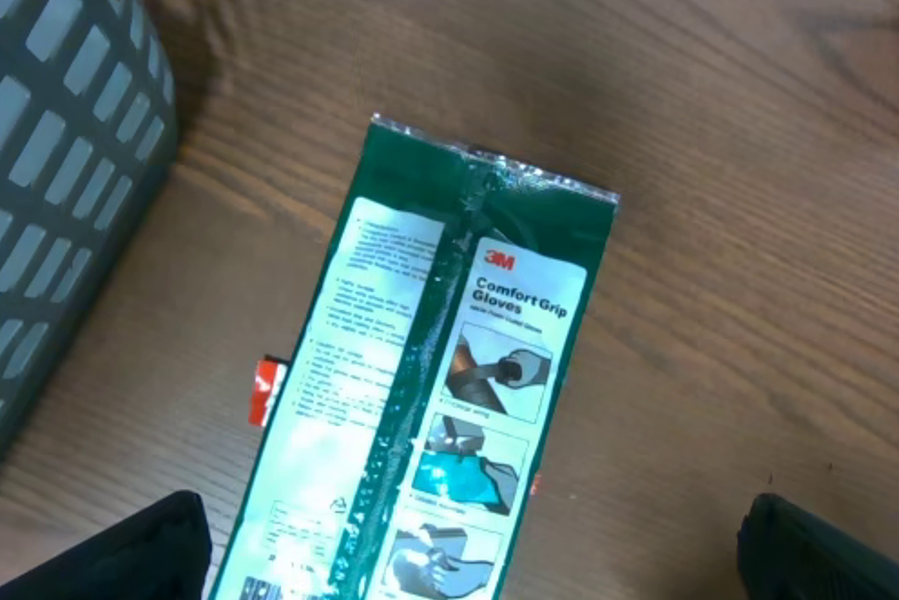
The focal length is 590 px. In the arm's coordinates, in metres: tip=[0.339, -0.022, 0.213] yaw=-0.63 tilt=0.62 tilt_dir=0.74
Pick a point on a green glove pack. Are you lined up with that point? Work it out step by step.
Green glove pack: at (450, 390)
Where the gripper would land if lowered vertically: (408, 447)
Offset right in the image ~ 0.020 m
Offset up in the image ~ 0.028 m
Image right, in the arm's axes = (cos(yaw), sin(yaw)) = (cos(-0.63), sin(-0.63)) = (0.808, -0.589)
Image up, in the arm's axes = (-sin(yaw), cos(yaw)) = (0.589, 0.808)
Move = offset right * image right + offset up * image up = 0.020 * (0.808, -0.589) + 0.028 * (0.589, 0.808) = (0.033, 0.011) m
New position = tip + move = (0.339, -0.022) + (0.033, 0.011) = (0.372, -0.011) m
Length of the move = sqrt(0.033**2 + 0.011**2) = 0.035 m
Lined up (within 0.02 m)? 0.035 >= 0.02, so no
